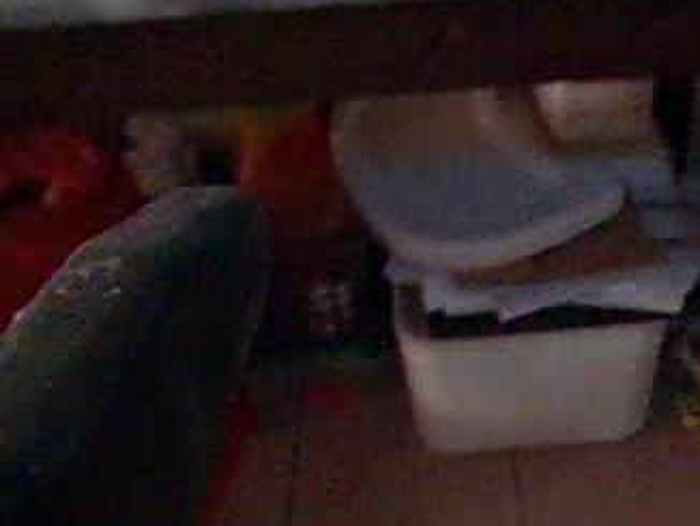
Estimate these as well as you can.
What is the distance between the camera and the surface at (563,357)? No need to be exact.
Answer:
91 cm
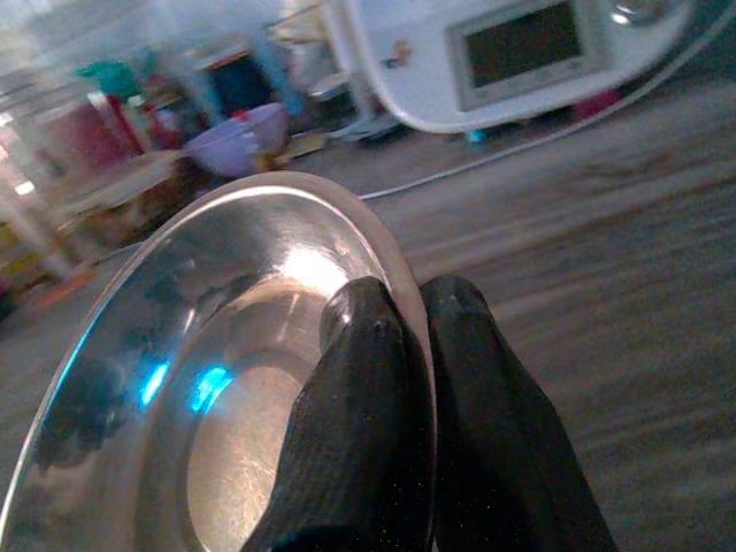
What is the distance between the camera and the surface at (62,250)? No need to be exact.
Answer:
48 cm
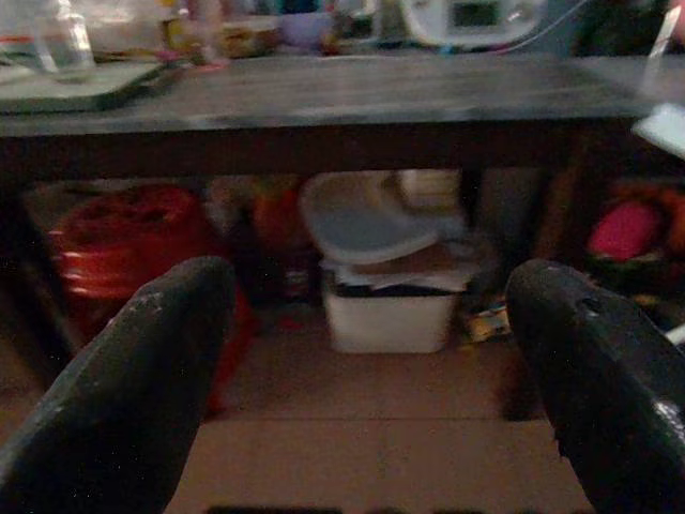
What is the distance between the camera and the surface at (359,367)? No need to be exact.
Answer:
104 cm
